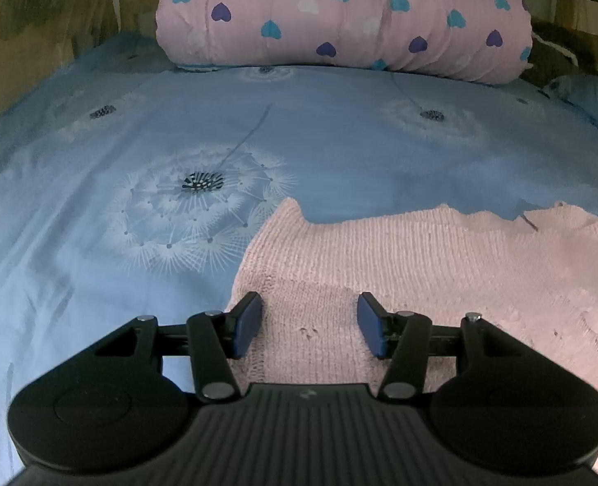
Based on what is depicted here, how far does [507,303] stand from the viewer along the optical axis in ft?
0.536

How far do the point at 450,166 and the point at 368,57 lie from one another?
0.389m

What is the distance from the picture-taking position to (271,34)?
51.2 centimetres

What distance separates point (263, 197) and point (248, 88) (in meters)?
0.334

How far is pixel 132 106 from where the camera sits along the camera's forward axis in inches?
18.83

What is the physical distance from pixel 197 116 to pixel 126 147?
117mm

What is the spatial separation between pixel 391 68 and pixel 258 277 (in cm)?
60.7

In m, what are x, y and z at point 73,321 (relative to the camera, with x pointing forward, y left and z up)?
(0.178, 0.168, -0.060)

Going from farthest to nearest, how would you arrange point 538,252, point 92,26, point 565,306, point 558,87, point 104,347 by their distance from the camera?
point 92,26, point 558,87, point 538,252, point 565,306, point 104,347

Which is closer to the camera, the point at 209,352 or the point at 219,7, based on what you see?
the point at 209,352

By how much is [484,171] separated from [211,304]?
0.315 meters

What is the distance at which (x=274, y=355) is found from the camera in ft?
0.464

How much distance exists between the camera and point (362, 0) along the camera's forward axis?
0.451 m

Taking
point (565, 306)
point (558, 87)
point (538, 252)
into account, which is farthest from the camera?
point (558, 87)

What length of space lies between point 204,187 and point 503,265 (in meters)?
0.269

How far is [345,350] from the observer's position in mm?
143

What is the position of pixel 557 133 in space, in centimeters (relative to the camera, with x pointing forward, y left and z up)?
(41.2, -50.5, 20.9)

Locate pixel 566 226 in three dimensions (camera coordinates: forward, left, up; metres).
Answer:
(0.214, -0.259, 0.012)

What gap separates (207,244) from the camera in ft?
0.745

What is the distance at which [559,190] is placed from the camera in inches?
10.85

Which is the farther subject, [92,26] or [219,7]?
[92,26]

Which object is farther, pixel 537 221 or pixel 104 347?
pixel 537 221

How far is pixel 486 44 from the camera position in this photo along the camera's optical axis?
46.4cm
